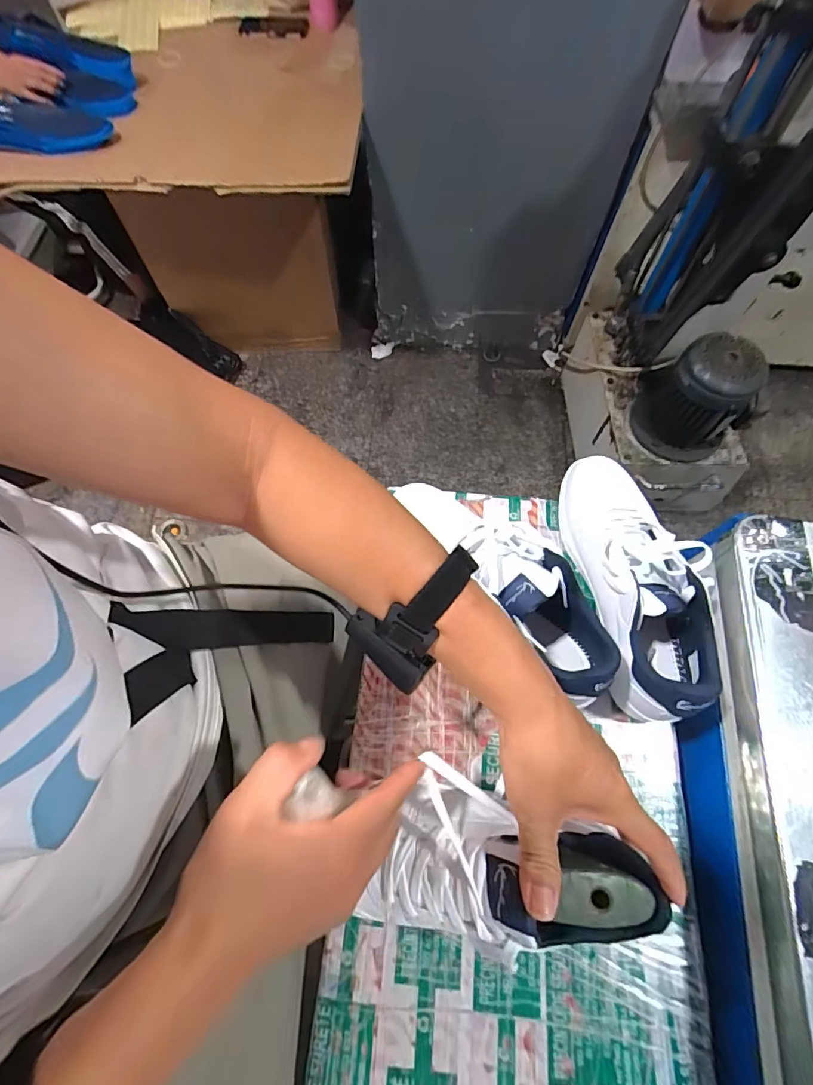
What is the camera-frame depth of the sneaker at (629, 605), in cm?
47.4
